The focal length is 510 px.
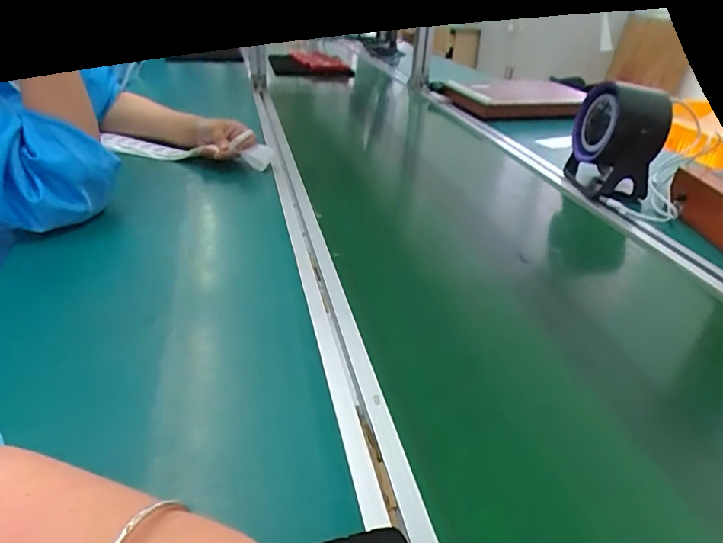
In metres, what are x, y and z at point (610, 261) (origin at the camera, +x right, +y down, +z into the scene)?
(0.420, -0.016, 0.862)

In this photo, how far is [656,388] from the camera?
0.82 metres

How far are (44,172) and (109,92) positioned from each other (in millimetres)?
503

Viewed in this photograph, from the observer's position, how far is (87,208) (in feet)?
1.98

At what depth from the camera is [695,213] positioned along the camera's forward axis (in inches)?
28.70

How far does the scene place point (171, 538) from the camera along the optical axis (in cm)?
22.8

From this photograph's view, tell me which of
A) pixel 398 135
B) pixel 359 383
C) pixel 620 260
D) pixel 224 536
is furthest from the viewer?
pixel 398 135

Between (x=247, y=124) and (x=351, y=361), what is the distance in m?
0.60

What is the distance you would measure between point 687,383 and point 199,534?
80.7cm

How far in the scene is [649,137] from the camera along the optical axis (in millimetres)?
752

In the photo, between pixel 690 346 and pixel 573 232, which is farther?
pixel 573 232

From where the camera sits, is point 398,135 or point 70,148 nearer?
point 70,148

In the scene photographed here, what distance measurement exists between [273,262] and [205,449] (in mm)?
303

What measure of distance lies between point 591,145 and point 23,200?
79.0 cm

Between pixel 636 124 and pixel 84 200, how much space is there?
747mm

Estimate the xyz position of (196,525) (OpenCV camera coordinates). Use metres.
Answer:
(-0.076, 0.117, 0.237)

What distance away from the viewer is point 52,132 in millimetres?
549

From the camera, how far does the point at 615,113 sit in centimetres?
74.4

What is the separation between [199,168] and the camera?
0.83 metres

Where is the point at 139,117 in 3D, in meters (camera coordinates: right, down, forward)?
(-0.440, -0.303, 1.011)

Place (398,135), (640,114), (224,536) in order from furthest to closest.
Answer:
(398,135), (640,114), (224,536)

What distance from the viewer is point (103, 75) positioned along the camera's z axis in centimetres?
94.7

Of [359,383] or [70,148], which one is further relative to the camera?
[70,148]
